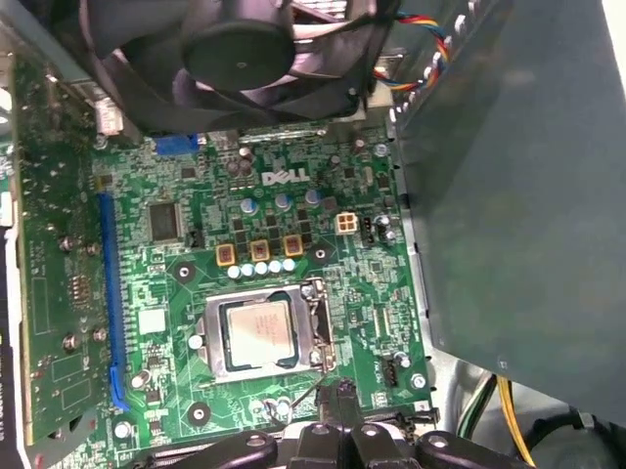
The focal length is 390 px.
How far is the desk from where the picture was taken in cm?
Desk not found
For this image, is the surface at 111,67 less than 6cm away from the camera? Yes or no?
No
